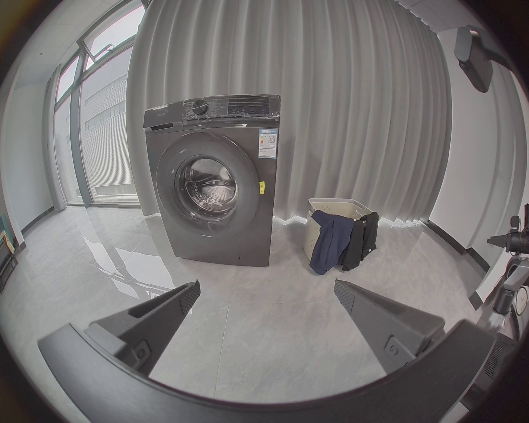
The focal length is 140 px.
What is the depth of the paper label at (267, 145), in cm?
51.8
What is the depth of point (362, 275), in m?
0.737
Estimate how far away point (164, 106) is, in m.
0.430
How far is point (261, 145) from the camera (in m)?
0.510
